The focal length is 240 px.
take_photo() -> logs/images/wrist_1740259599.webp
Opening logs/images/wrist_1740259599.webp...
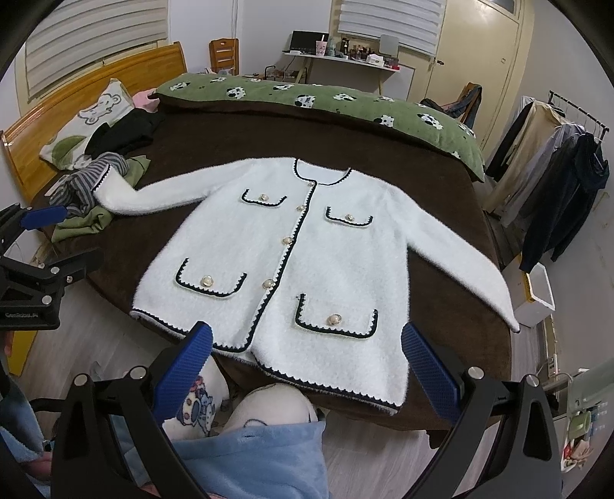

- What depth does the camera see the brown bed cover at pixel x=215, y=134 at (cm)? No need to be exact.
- 81 cm.
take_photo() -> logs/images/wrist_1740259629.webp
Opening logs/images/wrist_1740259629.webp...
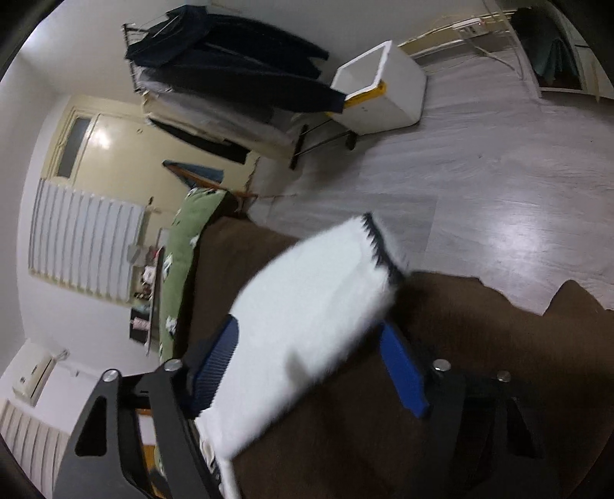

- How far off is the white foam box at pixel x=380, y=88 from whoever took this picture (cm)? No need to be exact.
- 54 cm.
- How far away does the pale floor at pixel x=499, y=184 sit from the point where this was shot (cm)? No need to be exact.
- 40 cm.
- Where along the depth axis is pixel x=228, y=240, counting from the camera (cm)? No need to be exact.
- 43 cm.
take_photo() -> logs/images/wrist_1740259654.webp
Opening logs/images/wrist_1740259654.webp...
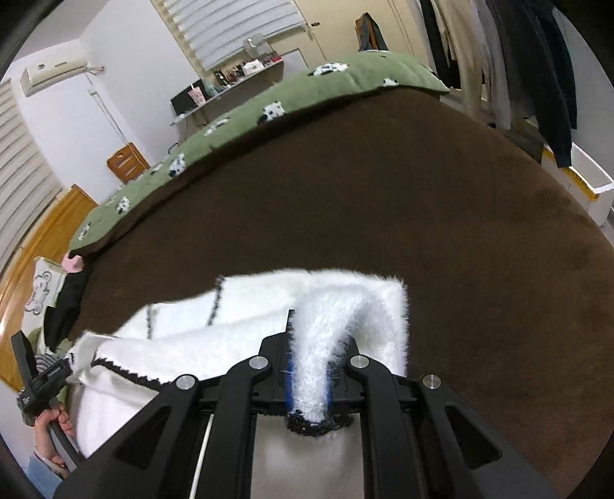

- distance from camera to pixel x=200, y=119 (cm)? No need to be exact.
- 164 cm.
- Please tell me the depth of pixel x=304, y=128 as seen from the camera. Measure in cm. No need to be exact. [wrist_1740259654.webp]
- 57 cm.
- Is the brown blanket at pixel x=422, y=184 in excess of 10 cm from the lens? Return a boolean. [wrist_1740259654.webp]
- True
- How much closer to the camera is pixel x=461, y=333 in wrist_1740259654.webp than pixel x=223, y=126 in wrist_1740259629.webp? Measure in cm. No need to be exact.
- 65 cm.
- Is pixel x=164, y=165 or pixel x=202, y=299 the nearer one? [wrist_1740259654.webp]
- Pixel x=202, y=299.
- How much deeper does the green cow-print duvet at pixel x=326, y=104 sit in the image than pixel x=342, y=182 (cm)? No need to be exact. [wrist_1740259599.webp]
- 25 cm.
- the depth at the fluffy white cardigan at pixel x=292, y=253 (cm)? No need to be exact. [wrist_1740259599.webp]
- 44 cm.
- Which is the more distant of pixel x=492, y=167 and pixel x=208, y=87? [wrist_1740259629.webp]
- Pixel x=208, y=87.
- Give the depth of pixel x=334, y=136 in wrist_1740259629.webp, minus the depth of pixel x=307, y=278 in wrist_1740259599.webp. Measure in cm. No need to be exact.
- 63 cm.
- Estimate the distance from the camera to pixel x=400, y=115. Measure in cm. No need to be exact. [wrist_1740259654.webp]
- 40 cm.
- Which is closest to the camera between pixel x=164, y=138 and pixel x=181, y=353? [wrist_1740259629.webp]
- Pixel x=181, y=353.
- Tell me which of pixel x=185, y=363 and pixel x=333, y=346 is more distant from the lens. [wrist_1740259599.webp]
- Pixel x=333, y=346.
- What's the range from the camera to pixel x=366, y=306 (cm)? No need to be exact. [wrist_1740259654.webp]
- 11 cm.
